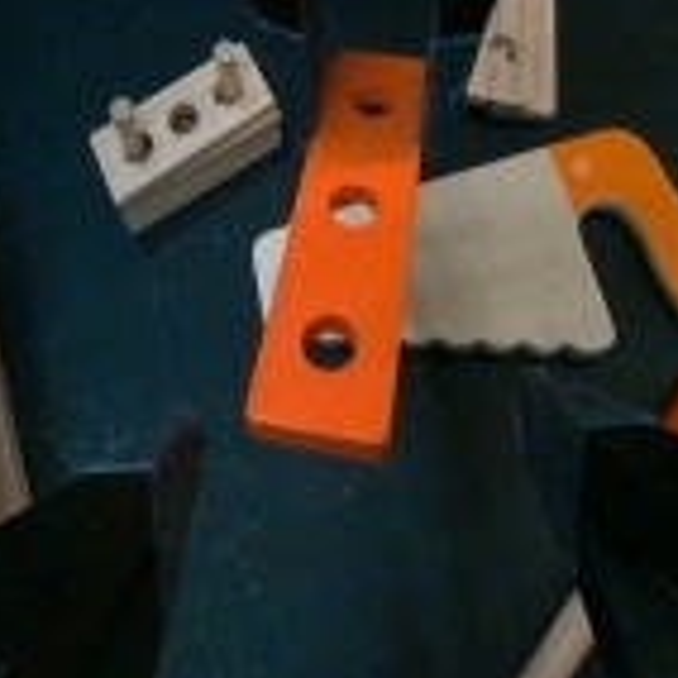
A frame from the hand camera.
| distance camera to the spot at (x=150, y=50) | 35.5 centimetres |
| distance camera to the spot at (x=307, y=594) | 26.0 centimetres |
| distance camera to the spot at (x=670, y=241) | 30.0 centimetres |
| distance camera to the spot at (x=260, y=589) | 26.1 centimetres |
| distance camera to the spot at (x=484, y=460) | 27.5 centimetres |
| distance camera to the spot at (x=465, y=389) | 28.6 centimetres |
